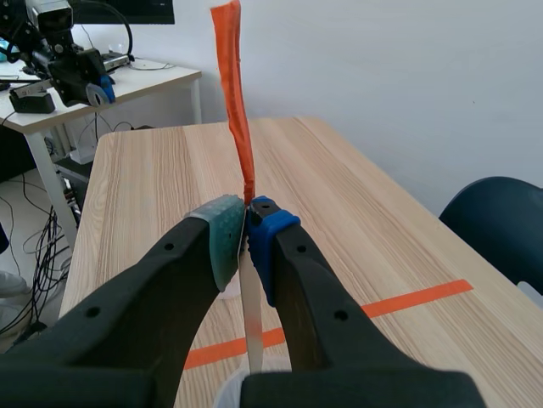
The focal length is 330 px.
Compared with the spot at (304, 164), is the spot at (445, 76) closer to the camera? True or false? False.
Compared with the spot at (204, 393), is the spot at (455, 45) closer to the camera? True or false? False.
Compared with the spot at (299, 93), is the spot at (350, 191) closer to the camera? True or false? True.
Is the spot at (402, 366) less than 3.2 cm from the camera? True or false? False.
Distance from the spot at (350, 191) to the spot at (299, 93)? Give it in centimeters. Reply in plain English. Going straight from the spot at (299, 93) to the spot at (350, 191) covers 58.6 cm.
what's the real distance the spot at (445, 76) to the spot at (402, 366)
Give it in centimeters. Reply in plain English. Going straight from the spot at (445, 76) to the spot at (402, 366) covers 96.7 cm.
